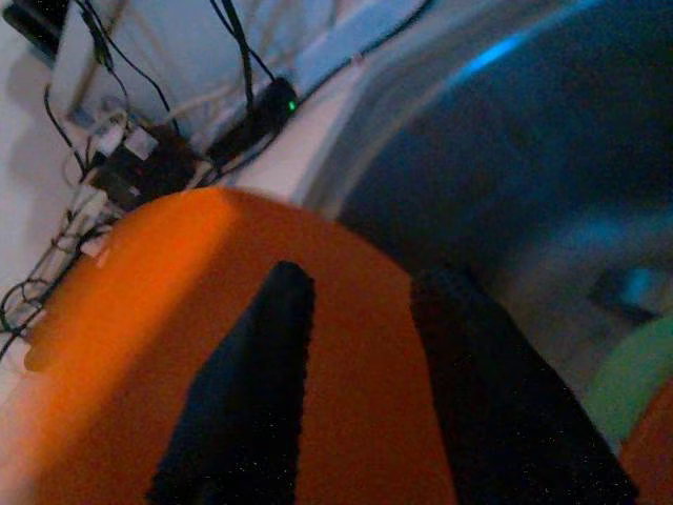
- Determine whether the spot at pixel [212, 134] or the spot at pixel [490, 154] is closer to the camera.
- the spot at pixel [490, 154]
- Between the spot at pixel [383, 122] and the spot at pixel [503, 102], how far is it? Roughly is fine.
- approximately 8 cm
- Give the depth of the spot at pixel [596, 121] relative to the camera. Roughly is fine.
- approximately 24 cm
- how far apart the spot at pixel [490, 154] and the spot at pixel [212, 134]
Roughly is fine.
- approximately 45 cm
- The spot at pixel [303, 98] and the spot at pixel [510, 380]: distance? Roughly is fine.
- approximately 41 cm
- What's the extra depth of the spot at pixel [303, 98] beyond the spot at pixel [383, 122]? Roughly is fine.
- approximately 15 cm
